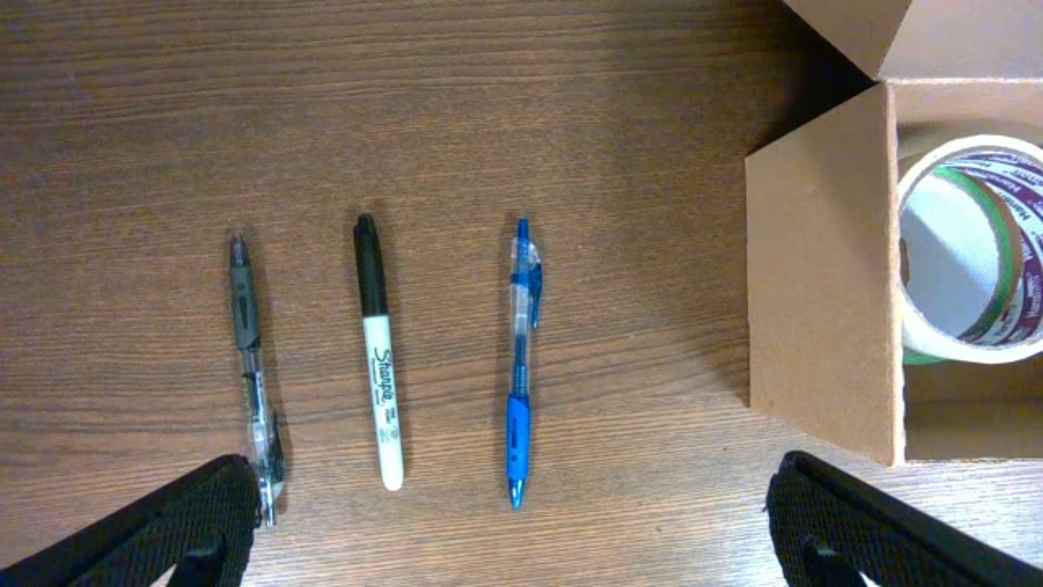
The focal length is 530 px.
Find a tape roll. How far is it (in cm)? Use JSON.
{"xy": [972, 181], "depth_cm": 22.8}
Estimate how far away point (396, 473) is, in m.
0.262
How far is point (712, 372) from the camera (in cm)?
27.6
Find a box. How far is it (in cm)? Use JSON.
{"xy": [950, 51], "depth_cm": 18.0}
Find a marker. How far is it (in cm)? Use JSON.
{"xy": [367, 245], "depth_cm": 26.0}
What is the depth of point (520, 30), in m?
0.275
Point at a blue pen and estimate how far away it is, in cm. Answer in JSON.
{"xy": [527, 268], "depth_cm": 26.5}
